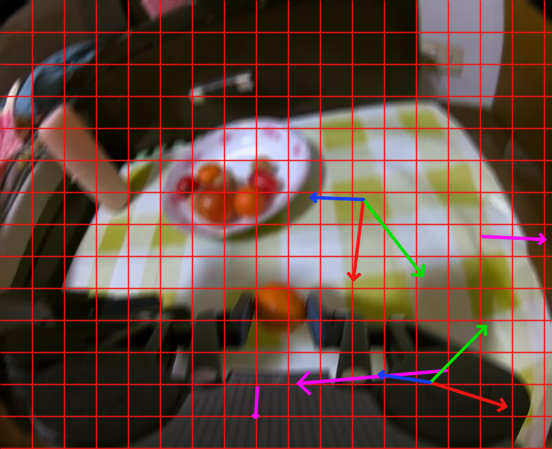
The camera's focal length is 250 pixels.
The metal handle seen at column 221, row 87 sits 30.0 cm from the camera.
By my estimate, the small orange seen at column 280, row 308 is 13.5 cm from the camera.
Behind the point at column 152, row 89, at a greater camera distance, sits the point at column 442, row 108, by 31.0 cm.
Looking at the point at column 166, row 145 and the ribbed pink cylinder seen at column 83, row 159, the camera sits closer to the ribbed pink cylinder seen at column 83, row 159.
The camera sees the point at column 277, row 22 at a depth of 23.1 cm.
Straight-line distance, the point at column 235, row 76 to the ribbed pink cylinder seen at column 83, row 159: 23.6 cm.
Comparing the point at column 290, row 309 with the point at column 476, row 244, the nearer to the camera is the point at column 290, row 309.
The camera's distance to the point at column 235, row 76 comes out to 29.5 cm.
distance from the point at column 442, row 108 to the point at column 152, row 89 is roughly 81.2 cm
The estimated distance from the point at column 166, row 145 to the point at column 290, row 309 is 40.4 cm.
